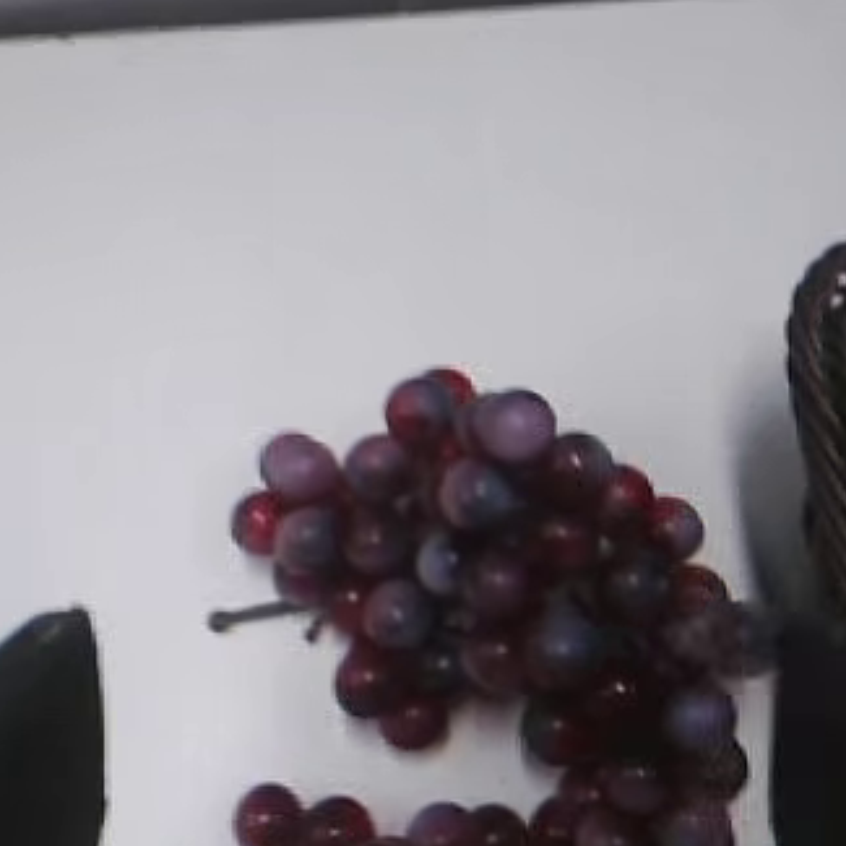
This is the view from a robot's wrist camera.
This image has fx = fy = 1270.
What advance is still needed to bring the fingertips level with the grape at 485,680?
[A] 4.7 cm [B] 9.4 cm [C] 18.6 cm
C
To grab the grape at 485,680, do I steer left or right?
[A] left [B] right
B
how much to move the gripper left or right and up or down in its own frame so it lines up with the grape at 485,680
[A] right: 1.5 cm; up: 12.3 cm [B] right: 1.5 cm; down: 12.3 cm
B
